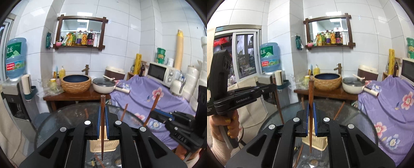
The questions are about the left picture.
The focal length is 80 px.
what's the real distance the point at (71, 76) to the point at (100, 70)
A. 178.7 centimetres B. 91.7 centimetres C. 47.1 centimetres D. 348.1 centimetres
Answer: C
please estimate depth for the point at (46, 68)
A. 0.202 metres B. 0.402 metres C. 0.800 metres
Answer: C
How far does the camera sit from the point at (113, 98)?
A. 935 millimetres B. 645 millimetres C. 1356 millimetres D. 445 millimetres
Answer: A
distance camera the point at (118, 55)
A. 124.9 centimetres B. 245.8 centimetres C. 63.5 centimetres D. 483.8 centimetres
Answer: A
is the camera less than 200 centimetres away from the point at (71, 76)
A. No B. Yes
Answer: B
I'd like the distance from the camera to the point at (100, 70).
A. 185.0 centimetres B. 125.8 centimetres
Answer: B
